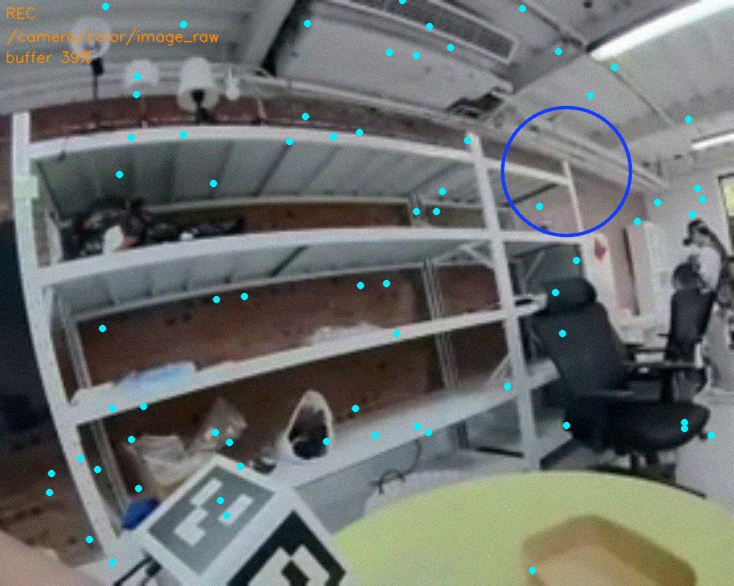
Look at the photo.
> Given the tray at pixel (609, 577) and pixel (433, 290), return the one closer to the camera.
The tray at pixel (609, 577) is closest.
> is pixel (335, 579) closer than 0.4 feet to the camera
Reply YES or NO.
NO
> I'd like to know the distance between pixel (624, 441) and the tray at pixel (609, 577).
Roughly 4.5 feet in a straight line.
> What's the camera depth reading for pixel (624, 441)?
The camera is 4.3 feet from pixel (624, 441).
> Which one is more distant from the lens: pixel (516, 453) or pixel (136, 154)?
The more distant is pixel (516, 453).
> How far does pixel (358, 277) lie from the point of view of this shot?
Maybe 7.7 feet.
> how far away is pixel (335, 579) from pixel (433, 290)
That's roughly 7.9 feet.
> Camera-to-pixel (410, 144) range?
Looks like 6.1 feet.
